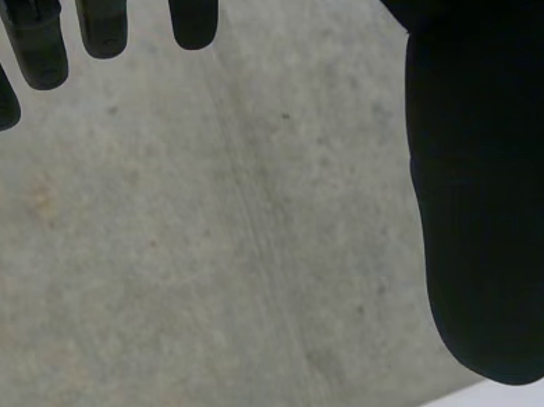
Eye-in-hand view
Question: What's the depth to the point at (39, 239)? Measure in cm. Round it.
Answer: 62 cm

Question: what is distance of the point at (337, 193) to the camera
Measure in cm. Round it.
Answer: 73 cm

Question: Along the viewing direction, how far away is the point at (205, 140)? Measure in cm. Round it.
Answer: 69 cm

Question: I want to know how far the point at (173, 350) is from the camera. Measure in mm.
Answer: 656 mm

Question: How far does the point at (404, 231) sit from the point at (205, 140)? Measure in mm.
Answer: 293 mm

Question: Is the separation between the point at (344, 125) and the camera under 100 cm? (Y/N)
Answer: Y

